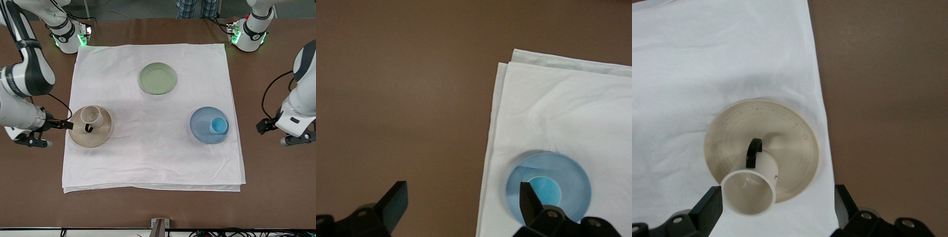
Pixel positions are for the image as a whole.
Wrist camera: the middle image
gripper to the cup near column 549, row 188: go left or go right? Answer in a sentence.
Relative to the gripper, the cup near column 549, row 188 is on the right.
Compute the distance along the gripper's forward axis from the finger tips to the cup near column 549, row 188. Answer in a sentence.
In the pointing direction, the distance still to close between the jaws and the cup near column 549, row 188 is 0.283 m.
